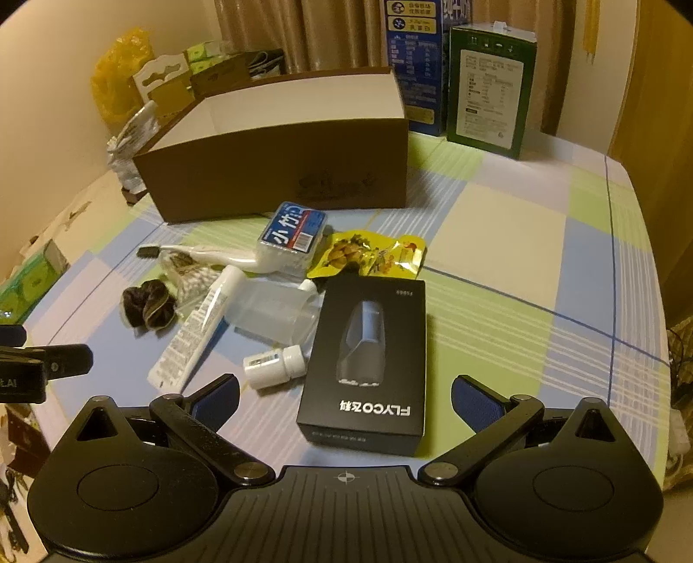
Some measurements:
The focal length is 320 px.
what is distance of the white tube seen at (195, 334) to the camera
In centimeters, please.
26.6 cm
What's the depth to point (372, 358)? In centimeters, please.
20.8 cm
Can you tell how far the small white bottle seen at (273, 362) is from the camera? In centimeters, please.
23.2 cm
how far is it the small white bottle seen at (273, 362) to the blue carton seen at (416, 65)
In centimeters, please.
46.0 cm
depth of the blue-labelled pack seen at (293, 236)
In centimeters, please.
30.1 cm
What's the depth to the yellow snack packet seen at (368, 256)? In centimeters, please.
30.3 cm
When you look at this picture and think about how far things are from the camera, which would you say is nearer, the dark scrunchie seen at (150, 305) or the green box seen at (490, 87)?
the dark scrunchie
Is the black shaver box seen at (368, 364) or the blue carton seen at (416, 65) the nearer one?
the black shaver box
